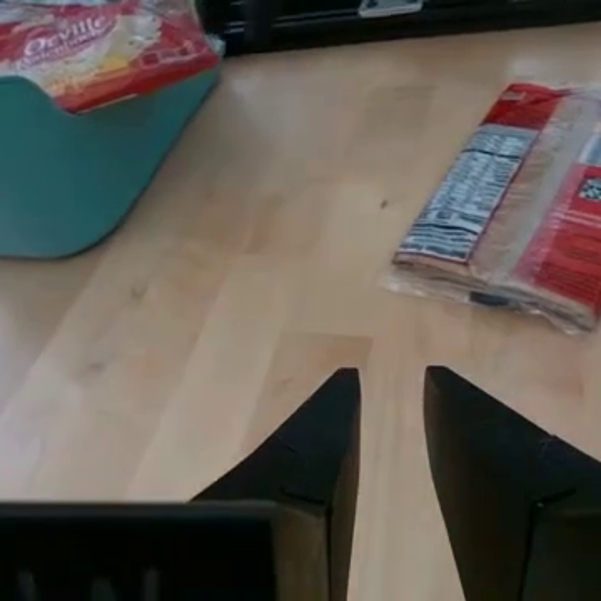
Q: in my own camera frame should I move up or down so I'm pointing straight at the label-up bag near x=546, y=201
Answer in JSON.
A: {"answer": "up"}
Q: For alignment with the label-up bag near x=546, y=201, what lateral step should the arm take? I need it in inches. Answer in JSON. Positive means right.
A: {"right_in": 3.7}
Q: From the camera, how far is the label-up bag near x=546, y=201? I need it in inches. Answer in JSON.
A: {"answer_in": 10.8}
